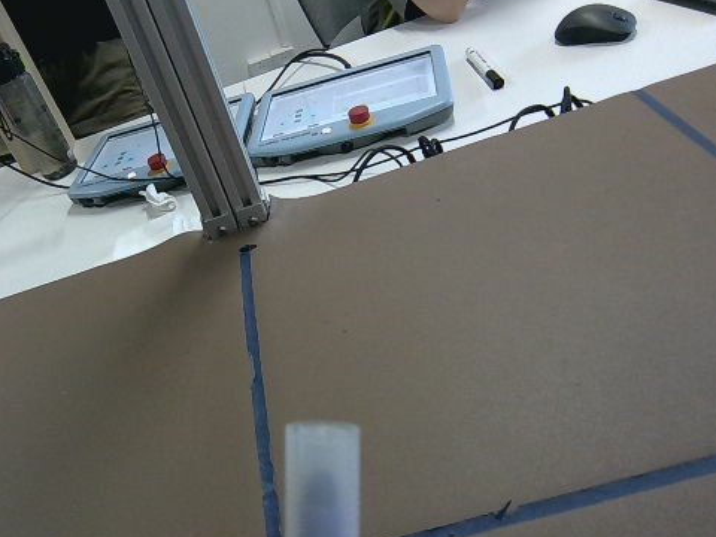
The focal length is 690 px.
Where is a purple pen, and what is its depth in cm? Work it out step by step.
Location: (321, 531)
Edges: (284, 536), (360, 536)
Apparent size = 360 − 284 = 76 px
True size ≈ 1.5 cm
Distance from the camera = focal length × true size / apparent size = 690 × 1.5 / 76 = 13.6 cm
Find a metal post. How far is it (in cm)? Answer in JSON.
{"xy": [173, 84], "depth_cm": 59.8}
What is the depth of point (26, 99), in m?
1.191
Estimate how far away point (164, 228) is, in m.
0.971
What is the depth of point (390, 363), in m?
0.495
